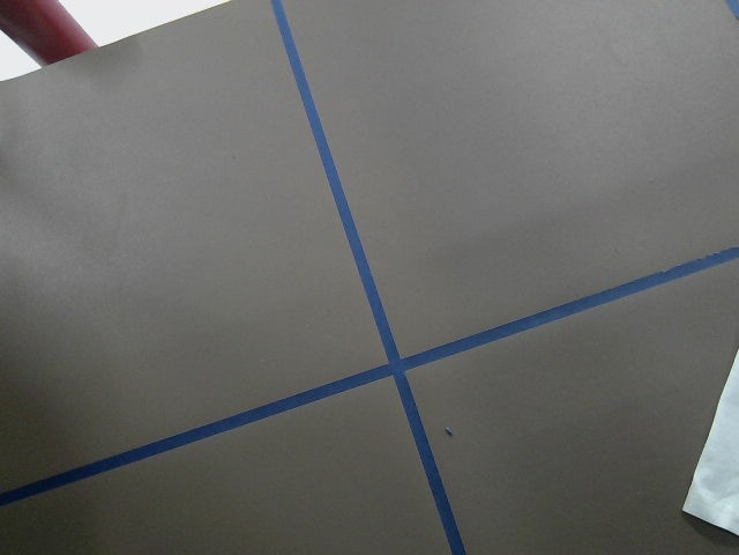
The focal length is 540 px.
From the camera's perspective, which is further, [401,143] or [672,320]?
[401,143]

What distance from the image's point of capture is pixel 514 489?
411 mm

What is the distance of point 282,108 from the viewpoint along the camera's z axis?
50.7cm

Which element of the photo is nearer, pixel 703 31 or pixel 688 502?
pixel 688 502

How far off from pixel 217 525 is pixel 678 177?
0.476 metres

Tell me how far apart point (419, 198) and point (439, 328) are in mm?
117

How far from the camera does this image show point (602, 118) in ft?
1.561

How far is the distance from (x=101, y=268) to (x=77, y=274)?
2.2cm

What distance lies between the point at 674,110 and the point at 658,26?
87 millimetres

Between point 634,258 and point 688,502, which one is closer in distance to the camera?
point 688,502

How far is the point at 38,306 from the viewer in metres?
0.482

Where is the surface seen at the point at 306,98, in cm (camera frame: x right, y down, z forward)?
(-6.0, -17.1, 50.7)

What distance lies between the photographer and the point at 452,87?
49.6 cm

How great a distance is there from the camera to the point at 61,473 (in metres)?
0.445

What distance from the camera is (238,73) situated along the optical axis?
52.0 cm

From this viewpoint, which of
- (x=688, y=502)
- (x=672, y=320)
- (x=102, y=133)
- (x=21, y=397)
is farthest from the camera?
(x=102, y=133)

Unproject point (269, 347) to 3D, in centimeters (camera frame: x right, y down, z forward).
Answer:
(-8.5, 5.6, 45.4)

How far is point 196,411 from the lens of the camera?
44.7cm

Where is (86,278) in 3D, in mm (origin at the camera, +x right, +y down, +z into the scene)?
(-256, -2, 484)

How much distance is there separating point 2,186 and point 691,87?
645 millimetres

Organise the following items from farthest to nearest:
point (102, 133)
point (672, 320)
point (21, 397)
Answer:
point (102, 133) → point (21, 397) → point (672, 320)

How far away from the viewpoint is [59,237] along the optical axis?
49.6 cm

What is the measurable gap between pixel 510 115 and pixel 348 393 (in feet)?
0.936
